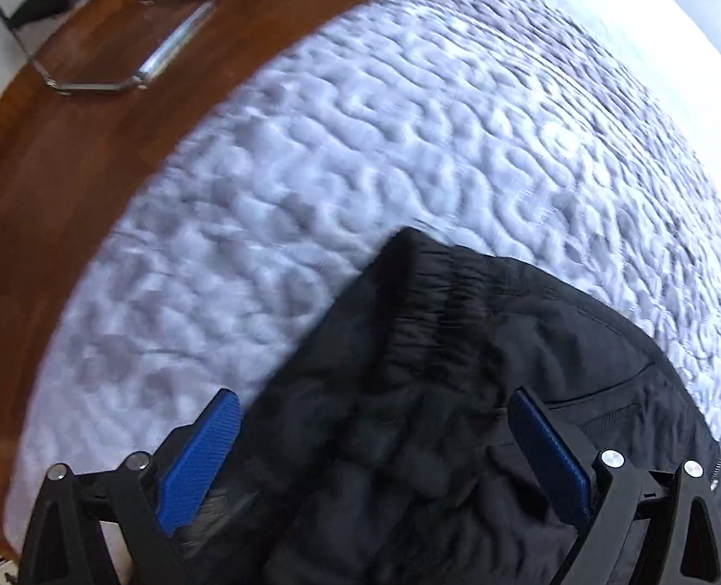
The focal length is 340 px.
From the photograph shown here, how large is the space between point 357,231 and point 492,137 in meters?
0.107

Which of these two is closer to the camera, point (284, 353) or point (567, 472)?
point (567, 472)

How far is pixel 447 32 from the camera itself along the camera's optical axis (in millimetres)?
198

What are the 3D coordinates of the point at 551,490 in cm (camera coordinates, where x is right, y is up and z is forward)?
(5.4, -5.7, 7.1)

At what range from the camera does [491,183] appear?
0.171m

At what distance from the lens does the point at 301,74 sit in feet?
0.590

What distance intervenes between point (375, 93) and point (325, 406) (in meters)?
0.175

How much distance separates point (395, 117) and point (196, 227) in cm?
12.6

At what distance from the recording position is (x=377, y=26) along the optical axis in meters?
0.197

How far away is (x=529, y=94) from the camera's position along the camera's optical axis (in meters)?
0.189

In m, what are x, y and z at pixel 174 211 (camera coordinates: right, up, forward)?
(-0.101, 0.044, 0.156)

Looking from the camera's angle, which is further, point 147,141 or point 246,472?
point 147,141

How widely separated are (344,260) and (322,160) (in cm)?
5.6

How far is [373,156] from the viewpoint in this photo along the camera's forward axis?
167 millimetres

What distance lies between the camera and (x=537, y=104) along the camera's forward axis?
188 millimetres

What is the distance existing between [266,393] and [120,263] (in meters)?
0.109

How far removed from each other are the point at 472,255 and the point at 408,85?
0.120 m

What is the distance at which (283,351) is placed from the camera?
5.73 inches

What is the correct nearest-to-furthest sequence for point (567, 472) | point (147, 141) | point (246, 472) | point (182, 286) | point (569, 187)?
point (567, 472), point (246, 472), point (182, 286), point (569, 187), point (147, 141)

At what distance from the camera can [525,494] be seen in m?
0.119

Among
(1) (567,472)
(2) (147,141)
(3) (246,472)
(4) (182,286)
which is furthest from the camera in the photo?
(2) (147,141)

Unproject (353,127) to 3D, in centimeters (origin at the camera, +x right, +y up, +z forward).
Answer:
(-0.4, 9.2, 16.9)

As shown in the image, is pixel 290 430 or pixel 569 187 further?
pixel 569 187
